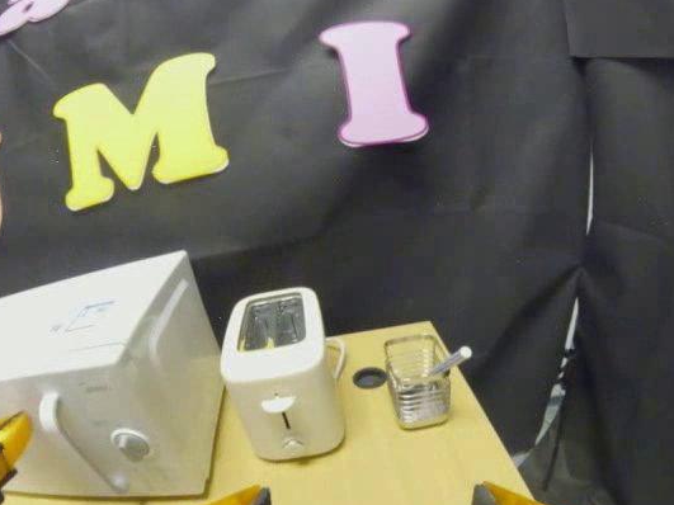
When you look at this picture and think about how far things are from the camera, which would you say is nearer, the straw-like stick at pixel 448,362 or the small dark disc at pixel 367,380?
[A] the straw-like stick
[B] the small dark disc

[A] the straw-like stick

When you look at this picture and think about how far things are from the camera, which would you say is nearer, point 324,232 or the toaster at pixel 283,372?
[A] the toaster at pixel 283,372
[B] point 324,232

[A] the toaster at pixel 283,372

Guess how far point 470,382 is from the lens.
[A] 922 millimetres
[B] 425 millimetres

[A] 922 millimetres

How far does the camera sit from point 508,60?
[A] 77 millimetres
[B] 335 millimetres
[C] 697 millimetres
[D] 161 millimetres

[C] 697 millimetres

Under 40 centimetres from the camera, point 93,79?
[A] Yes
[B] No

[B] No

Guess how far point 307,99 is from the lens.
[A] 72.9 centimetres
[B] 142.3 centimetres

[A] 72.9 centimetres

